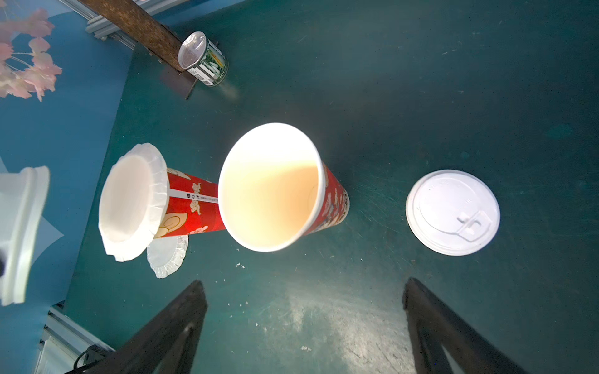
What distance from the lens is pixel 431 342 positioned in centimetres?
8.1

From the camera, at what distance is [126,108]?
58.6 centimetres

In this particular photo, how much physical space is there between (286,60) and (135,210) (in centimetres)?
33.1

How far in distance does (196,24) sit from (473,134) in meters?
0.64

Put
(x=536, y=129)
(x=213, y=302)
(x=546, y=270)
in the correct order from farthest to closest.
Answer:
(x=213, y=302), (x=536, y=129), (x=546, y=270)

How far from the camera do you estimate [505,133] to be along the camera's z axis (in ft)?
0.80

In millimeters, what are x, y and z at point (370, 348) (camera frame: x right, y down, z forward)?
(85, 194, 252)

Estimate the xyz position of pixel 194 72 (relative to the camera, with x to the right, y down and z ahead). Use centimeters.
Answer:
(-20.9, -19.3, 41.9)

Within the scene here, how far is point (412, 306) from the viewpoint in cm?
9.1

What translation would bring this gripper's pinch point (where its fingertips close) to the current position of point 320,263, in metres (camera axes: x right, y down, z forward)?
(0.029, 0.064, 0.200)

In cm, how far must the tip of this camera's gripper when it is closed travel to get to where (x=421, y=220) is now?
20.8

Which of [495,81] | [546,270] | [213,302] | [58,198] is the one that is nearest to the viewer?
[546,270]

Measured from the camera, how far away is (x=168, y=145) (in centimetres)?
47.8

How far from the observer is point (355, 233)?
0.29 metres

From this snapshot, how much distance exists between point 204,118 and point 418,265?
0.45 meters

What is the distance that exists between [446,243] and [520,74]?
0.690 feet

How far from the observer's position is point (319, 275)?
0.29 meters

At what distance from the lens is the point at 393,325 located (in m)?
0.25

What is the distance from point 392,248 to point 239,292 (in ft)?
0.79

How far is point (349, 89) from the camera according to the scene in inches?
13.09

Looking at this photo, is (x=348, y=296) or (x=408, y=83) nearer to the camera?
(x=348, y=296)

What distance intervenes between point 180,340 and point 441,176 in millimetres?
276

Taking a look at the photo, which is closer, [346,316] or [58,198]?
[346,316]

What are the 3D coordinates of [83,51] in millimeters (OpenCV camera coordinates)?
(-575, -309, 555)

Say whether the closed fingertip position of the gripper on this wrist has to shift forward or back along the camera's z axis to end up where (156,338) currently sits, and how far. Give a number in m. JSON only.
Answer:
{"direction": "back", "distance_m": 0.028}

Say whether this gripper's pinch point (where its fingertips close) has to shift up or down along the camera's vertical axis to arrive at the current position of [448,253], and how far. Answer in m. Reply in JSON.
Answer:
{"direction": "down", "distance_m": 0.032}

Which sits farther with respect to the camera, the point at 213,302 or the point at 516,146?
the point at 213,302
